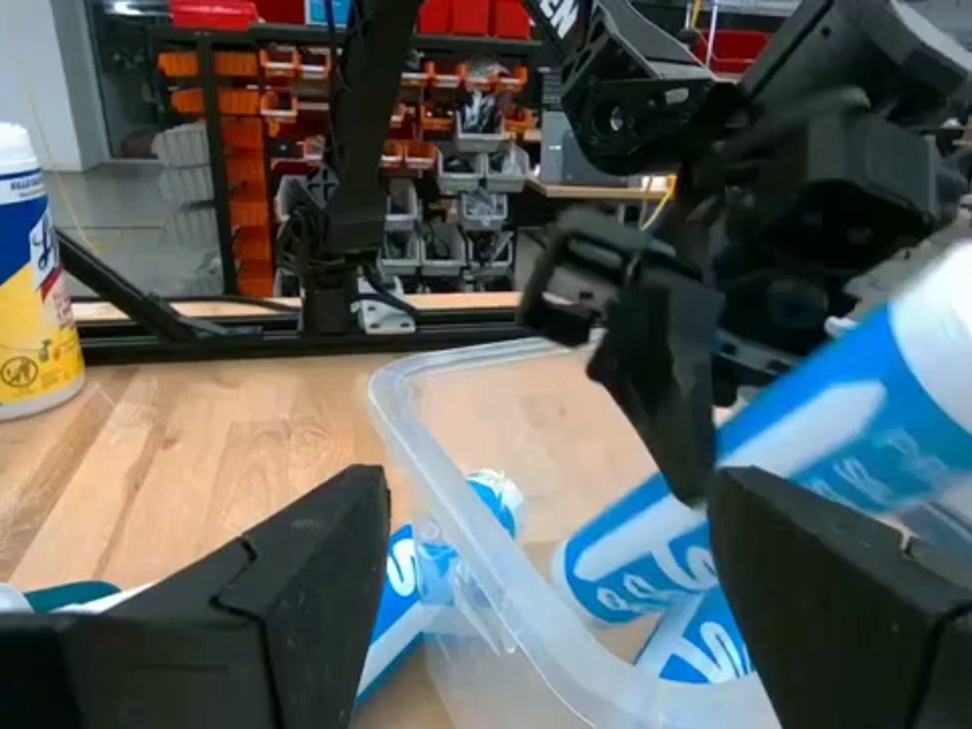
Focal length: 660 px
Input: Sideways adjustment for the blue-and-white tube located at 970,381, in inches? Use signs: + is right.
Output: 3.9
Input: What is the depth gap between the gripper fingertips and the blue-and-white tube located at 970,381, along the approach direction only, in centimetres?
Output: 4.0
